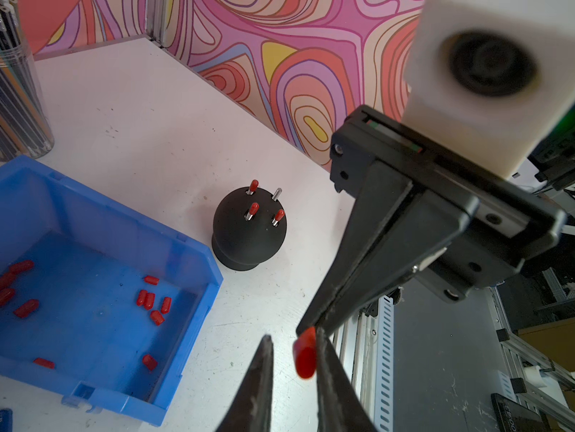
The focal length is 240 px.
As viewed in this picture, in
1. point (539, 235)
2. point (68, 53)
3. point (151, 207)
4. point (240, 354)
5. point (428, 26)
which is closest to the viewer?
point (428, 26)

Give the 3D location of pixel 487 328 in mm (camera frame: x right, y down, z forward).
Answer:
(543, 285, 642)

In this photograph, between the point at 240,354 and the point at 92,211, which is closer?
the point at 92,211

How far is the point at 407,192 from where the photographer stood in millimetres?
103

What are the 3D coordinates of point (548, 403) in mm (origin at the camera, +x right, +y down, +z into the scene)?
(626, 420, 565)

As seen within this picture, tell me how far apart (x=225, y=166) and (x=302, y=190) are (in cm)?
19.1

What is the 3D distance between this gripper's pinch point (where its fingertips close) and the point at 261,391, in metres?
0.023

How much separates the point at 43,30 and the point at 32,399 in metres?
0.575

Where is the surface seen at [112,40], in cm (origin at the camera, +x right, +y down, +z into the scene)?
(-42.2, -39.8, 58.6)

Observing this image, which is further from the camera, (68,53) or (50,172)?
(68,53)

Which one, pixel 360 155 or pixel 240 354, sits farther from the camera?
pixel 240 354

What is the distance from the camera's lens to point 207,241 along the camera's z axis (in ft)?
1.355

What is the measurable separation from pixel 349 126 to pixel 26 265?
1.284ft

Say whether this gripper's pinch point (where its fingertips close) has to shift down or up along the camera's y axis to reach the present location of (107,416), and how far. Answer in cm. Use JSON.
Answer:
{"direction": "down", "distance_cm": 14.9}

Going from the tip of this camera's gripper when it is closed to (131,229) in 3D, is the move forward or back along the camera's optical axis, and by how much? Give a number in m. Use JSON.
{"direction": "forward", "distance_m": 0.191}

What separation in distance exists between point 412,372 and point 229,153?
56.4cm

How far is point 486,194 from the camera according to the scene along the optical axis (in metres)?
0.102

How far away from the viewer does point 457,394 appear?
0.479 meters

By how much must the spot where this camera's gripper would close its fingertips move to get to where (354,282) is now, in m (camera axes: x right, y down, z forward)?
(0.026, -0.023, 0.006)

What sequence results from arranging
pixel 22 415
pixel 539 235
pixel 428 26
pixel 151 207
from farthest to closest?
pixel 151 207, pixel 22 415, pixel 539 235, pixel 428 26

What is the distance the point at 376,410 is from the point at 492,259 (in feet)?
1.287

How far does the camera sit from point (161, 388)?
24.6 centimetres

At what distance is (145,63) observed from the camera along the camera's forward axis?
22.93 inches

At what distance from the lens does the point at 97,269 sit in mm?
327

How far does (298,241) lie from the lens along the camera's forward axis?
0.504 m

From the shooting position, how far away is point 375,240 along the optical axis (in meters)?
0.104

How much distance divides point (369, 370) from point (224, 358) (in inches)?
10.02
